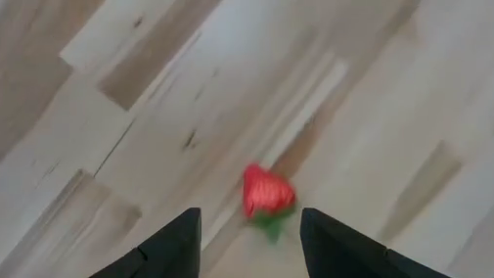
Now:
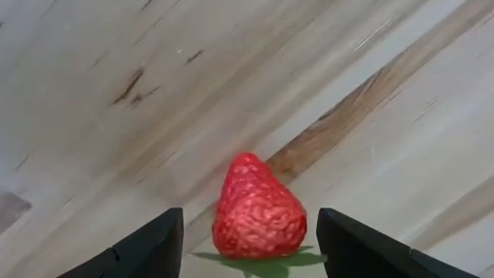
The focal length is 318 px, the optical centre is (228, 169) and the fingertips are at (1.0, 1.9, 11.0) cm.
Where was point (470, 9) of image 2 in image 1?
[353, 72]
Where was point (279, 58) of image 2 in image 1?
[263, 109]
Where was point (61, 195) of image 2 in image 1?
[158, 205]
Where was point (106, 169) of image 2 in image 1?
[181, 185]
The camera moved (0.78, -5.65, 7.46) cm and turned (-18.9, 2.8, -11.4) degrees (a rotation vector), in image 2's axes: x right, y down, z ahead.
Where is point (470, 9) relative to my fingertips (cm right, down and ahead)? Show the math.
Match in image 1: (353, 72)
Lens distortion: small
Corrected for the turn = (353, 72) rotated by (18.9, -2.8, 11.4) degrees = (384, -25)
Parallax in x = 384 − 470 = -86 px
Pixels from centre = 384 − 228 = 156 px
Depth = (focal length × move right − pixels from centre × move ahead) / parallax = (318 × 0.78 − 156 × 7.46) / (-86) = (248.04 − 1163.76) / (-86) = -915.72 / (-86) = 10.6 cm
Right of the camera = (x − centre x) × depth / focal length = (470 − 228) × 10.6 / 318 = 8.1 cm
Down from the camera = (y − centre y) × depth / focal length = (9 − 169) × 10.6 / 318 = -5.3 cm
Offset = (right, down, depth) − fingertips = (8.1, -5.3, 10.6) − (1.0, 1.9, 11.0) = (7.1, -7.2, -0.4) cm
Between the fingers? no
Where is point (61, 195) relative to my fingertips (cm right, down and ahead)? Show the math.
Match in image 1: (158, 205)
Lens distortion: small
Corrected for the turn = (158, 205) rotated by (18.9, -2.8, 11.4) degrees = (144, 82)
Parallax in y = 82 − 195 = -113 px
Pixels from centre = 82 − 169 = -87 px
Depth = (focal length × move down − pixels from centre × move ahead) / parallax = (318 × (-5.65) − (-87) × 7.46) / (-113) = (-1796.7 − (-649.02)) / (-113) = -1147.68 / (-113) = 10.2 cm
Right of the camera = (x − centre x) × depth / focal length = (61 − 228) × 10.2 / 318 = -5.4 cm
Down from the camera = (y − centre y) × depth / focal length = (195 − 169) × 10.2 / 318 = 0.8 cm
Offset = (right, down, depth) − fingertips = (-5.4, 0.8, 10.2) − (1.0, 1.9, 11.0) = (-6.4, -1.1, -0.8) cm
Between the fingers? no
